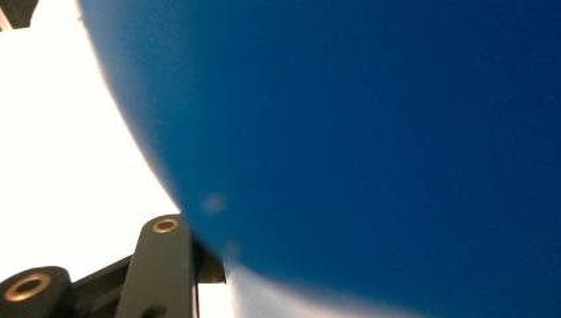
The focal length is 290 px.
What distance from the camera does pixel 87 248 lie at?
226mm

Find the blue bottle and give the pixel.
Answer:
(371, 147)

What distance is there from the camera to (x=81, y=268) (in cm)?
21.5

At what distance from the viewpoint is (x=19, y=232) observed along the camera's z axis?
9.04 inches

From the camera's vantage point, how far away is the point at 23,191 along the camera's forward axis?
256 millimetres
